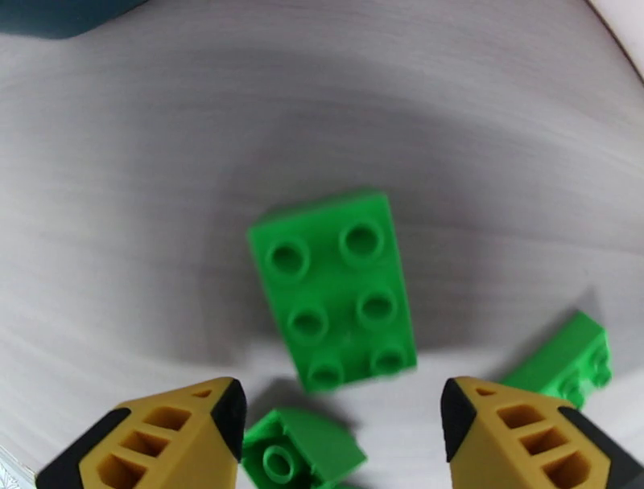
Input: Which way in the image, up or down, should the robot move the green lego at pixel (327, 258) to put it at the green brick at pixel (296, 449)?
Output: down
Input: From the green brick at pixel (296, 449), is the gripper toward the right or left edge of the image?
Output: right
